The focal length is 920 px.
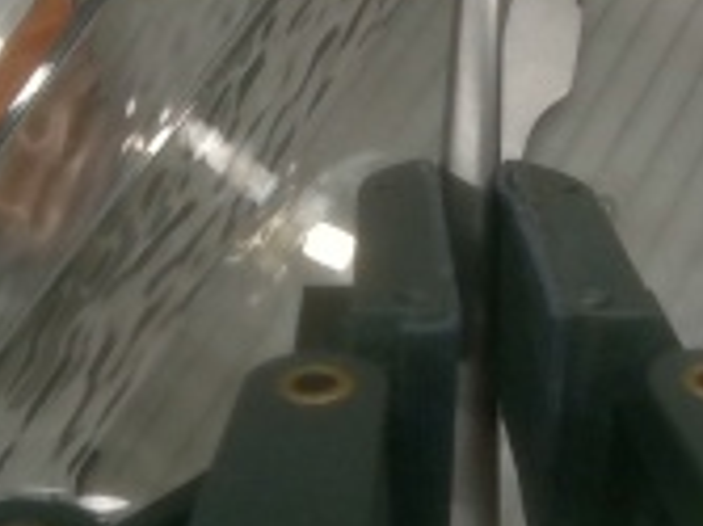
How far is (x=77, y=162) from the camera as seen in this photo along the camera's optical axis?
19.4 cm

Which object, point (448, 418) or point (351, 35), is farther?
point (351, 35)

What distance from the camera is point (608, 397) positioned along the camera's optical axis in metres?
0.074

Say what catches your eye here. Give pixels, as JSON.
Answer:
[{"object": "metal knife", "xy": [557, 27]}]

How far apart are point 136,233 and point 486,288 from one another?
96 mm

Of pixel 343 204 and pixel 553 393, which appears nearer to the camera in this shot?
pixel 553 393

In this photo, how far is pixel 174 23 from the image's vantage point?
8.01 inches

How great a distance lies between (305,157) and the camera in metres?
0.236

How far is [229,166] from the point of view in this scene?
19.5 cm

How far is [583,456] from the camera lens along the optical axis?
0.076 m

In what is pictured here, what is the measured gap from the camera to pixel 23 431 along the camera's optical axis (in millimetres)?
171

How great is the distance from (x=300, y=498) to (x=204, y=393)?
169mm

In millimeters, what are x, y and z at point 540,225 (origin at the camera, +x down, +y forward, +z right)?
(-4, 84, 18)

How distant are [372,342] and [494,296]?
20 mm

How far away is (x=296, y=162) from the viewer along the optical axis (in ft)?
0.772

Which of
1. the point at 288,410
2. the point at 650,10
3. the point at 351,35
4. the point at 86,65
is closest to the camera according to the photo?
the point at 288,410

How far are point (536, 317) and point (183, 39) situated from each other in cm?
15.5

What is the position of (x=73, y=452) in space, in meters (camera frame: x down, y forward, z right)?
(0.041, 0.206, -0.060)
